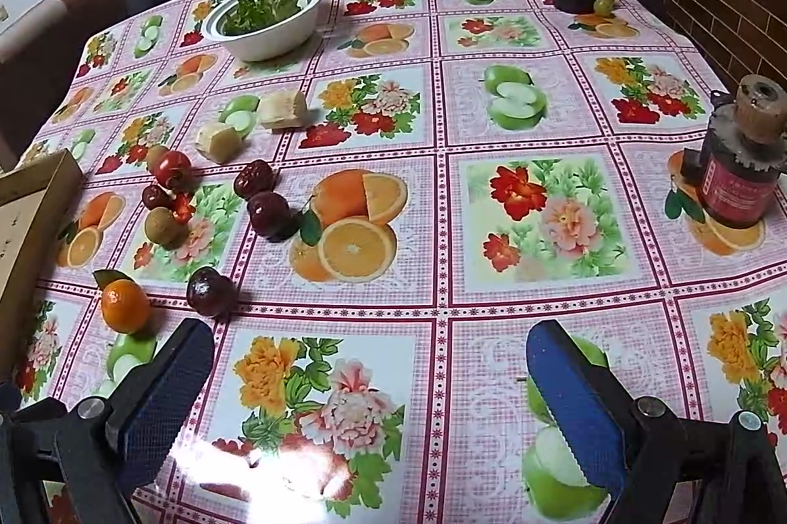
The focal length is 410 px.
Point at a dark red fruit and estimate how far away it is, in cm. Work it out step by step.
Position in the image: (256, 175)
Edges: (233, 186), (273, 171)
Span in pixels = sqrt((273 - 233)^2 + (186 - 171)^2) = 43 px
Actual span: about 3.0 cm
Distance from the camera = focal length * actual span / span in pixels = 410 * 3.0 / 43 = 28.6 cm
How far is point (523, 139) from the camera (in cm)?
26.4
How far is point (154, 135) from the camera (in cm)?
37.6
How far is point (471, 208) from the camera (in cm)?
23.6
